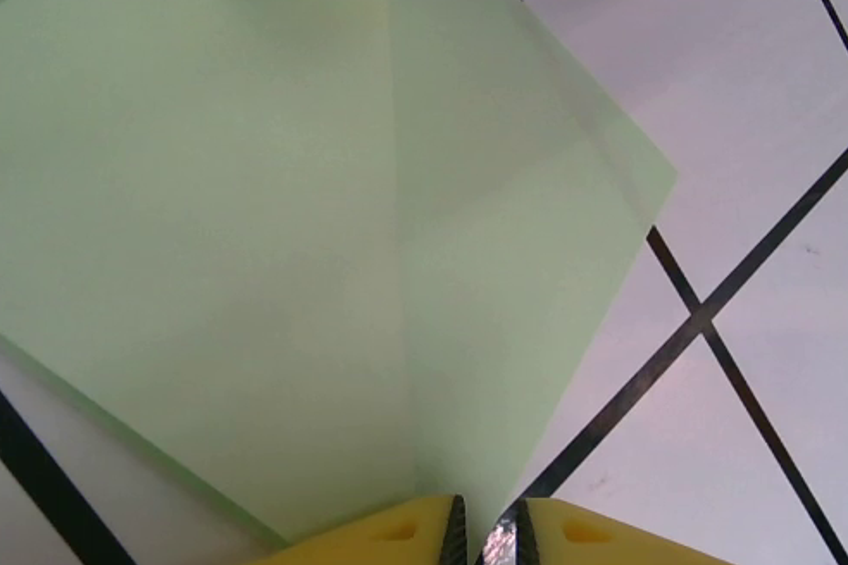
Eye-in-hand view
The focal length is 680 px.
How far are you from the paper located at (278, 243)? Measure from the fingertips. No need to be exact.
2 inches
